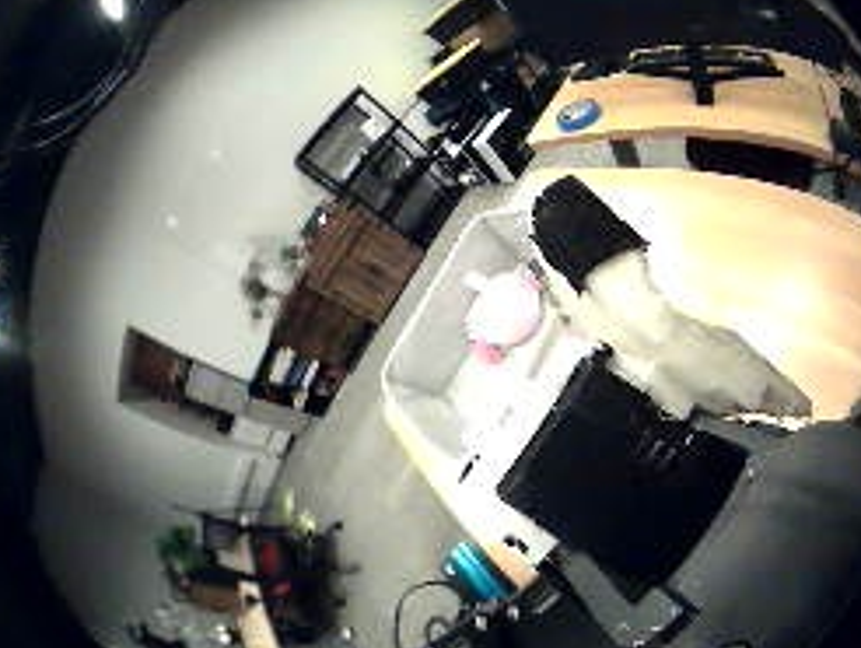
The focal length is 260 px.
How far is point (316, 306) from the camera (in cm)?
212.8
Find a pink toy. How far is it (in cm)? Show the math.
Pixel: (505, 309)
Opposite edges: (504, 274), (504, 359)
Apparent size = 359 − 274 = 85 px
Real size ≈ 14.7 cm
Depth = focal length × real size / apparent size = 260 × 14.7 / 85 = 45.0 cm
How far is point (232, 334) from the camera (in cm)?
197.9
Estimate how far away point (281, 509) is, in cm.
227.9
